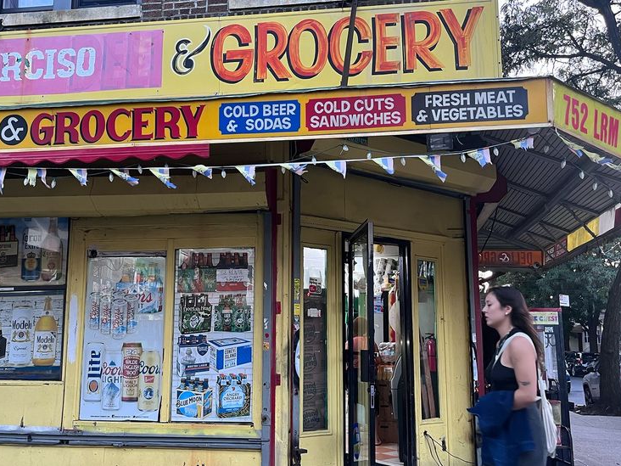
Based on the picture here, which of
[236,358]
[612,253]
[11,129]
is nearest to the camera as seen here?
[11,129]

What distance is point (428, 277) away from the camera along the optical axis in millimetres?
6980

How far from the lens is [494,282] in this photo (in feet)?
65.1

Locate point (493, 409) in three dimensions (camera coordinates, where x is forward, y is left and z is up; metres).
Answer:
(3.31, -1.01, -0.98)

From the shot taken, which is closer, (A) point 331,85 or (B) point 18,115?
(B) point 18,115

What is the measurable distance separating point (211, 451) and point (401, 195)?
3.46 m

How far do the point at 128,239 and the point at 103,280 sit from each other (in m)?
0.50

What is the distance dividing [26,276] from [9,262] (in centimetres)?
25

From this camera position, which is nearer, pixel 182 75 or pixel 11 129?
pixel 11 129

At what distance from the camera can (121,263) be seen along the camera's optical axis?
19.6 feet

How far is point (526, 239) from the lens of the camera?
11.5 m

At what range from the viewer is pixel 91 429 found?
222 inches

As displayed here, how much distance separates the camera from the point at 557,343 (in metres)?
7.05

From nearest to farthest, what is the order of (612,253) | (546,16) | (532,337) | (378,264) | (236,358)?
(532,337) → (236,358) → (378,264) → (546,16) → (612,253)

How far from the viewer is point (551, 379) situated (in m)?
7.16

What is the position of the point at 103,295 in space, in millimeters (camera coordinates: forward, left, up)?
(5941, 2114, -642)

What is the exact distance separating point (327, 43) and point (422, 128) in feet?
7.22

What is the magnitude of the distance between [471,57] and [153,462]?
199 inches

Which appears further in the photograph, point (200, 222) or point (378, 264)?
point (378, 264)

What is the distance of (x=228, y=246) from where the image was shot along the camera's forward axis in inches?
229

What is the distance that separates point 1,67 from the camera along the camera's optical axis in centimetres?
643

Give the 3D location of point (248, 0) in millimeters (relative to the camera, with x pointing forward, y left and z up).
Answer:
(6362, 677, 2518)

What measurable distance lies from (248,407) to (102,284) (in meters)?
1.95
